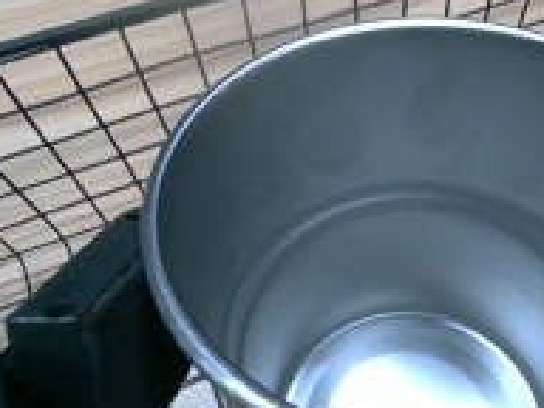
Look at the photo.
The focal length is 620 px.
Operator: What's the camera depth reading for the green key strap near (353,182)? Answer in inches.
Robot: I can't tell, because I don't see any green key strap.
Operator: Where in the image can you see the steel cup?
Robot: (446,284)
